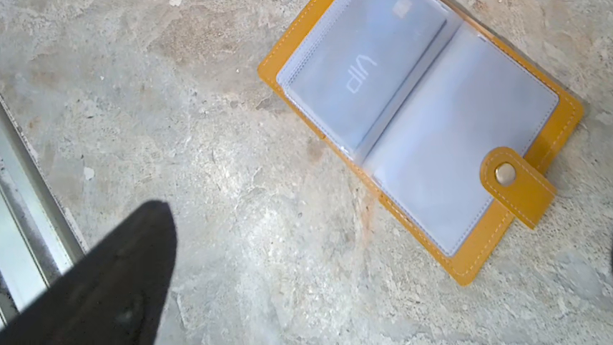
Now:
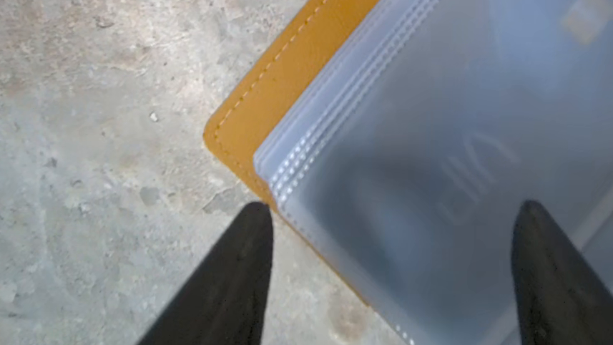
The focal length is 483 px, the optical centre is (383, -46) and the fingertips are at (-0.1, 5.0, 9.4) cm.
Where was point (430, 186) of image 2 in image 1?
[343, 79]
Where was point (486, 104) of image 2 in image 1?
[364, 44]
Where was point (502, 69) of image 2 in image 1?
[370, 30]
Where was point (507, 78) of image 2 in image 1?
[372, 33]
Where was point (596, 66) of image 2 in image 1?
[405, 25]
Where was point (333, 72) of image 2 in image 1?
[306, 40]
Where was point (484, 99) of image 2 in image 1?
[364, 43]
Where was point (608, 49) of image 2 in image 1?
[409, 19]
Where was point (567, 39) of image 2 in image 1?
[394, 16]
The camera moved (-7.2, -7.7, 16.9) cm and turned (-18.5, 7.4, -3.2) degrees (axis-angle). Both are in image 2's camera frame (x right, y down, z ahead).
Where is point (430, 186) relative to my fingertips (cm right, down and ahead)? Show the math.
Same point in image 1: (343, 79)
Lens distortion: small
Without the rotation = (343, 79) rotated by (18.5, -7.4, 3.2) degrees = (278, -83)
Shift in y = -83 − 186 = -269 px
Pixels from centre = -83 − (-46) = -37 px
Depth = (focal length × move down − pixels from centre × move ahead) ÷ shift = (483 × (-7.7) − (-37) × 16.9) ÷ (-269) = (-3719.1 − (-625.3)) ÷ (-269) = -3093.8 ÷ (-269) = 11.5 cm
Right of the camera ≈ 1.1 cm
Down from the camera ≈ 5.1 cm
From the fingertips = (right, down, depth) − fingertips = (1.1, 5.1, 11.5) − (-0.1, 5.0, 9.4) = (1.2, 0.1, 2.1) cm
Would closing now pinch that exact spot? no
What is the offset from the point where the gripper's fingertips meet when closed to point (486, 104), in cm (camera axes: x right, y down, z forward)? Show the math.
Same point in image 1: (364, 44)
Lens distortion: small
Without the rotation = (364, 44) rotated by (18.5, -7.4, 3.2) degrees = (300, -116)
Shift in y = -116 − 104 = -220 px
Pixels from centre = -116 − (-46) = -70 px
Depth = (focal length × move down − pixels from centre × move ahead) ÷ shift = (483 × (-7.7) − (-70) × 16.9) ÷ (-220) = (-3719.1 − (-1183)) ÷ (-220) = -2536.1 ÷ (-220) = 11.5 cm
Right of the camera ≈ 2.5 cm
Down from the camera ≈ 3.3 cm
From the fingertips = (right, down, depth) − fingertips = (2.5, 3.3, 11.5) − (-0.1, 5.0, 9.4) = (2.6, -1.7, 2.1) cm
Would closing now pinch that exact spot? no
